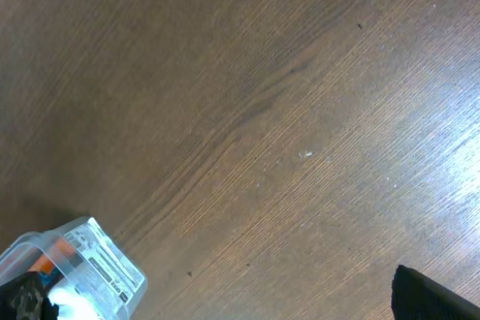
Where is the container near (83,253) left-right relative to the gripper fingers, and how far? Tell me briefly. Looks like 12.4 centimeters left.
how far do I still have to push forward to be even with the container
Tell me briefly. 19.7 centimeters from the fingertips.
